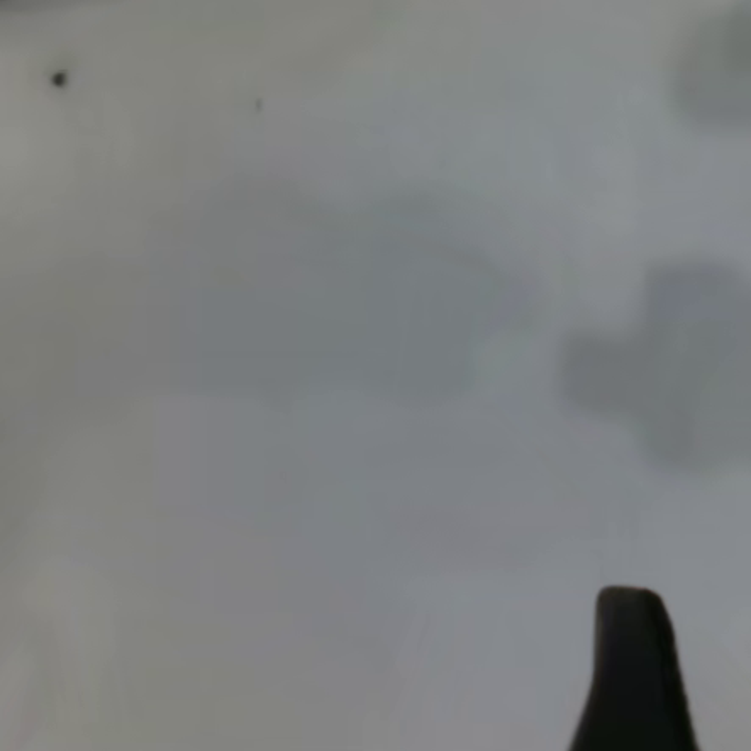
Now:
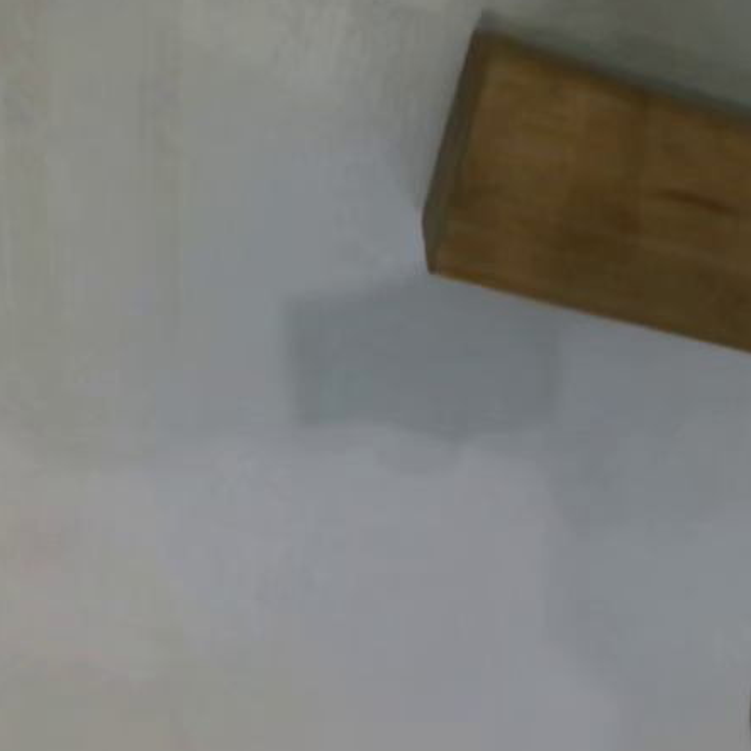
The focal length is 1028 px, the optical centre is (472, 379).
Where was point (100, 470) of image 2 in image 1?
[540, 55]
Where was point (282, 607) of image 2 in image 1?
[647, 171]
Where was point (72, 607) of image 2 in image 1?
[508, 163]
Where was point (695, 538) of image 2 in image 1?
out of view
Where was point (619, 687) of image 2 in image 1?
out of view
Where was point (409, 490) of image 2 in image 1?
[745, 76]
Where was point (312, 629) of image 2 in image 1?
[667, 191]
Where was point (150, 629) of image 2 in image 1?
[556, 184]
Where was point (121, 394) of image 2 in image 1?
out of view
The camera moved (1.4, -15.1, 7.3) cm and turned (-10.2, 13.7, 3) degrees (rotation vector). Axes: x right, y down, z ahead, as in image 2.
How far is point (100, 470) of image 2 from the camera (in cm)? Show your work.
Same point in image 1: (540, 55)
Lens distortion: small
Without the rotation = (540, 55) rotated by (10.2, -13.7, -3) degrees = (263, -165)
Disparity in y = -165 − 470 = -635 px
Pixels from centre = -165 − 379 = -544 px
Depth = (focal length × move down − pixels from centre × move ahead) ÷ disparity = (1028 × (-15.1) − (-544) × 7.3) ÷ (-635) = (-15522.8 − (-3971.2)) ÷ (-635) = -11551.6 ÷ (-635) = 18.2 cm
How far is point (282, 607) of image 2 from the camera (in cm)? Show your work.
Same point in image 1: (647, 171)
Lens distortion: small
Without the rotation = (647, 171) rotated by (10.2, -13.7, -3) degrees = (385, -29)
Disparity in y = -29 − 607 = -636 px
Pixels from centre = -29 − 379 = -408 px
Depth = (focal length × move down − pixels from centre × move ahead) ÷ disparity = (1028 × (-15.1) − (-408) × 7.3) ÷ (-636) = (-15522.8 − (-2978.4)) ÷ (-636) = -12544.4 ÷ (-636) = 19.7 cm
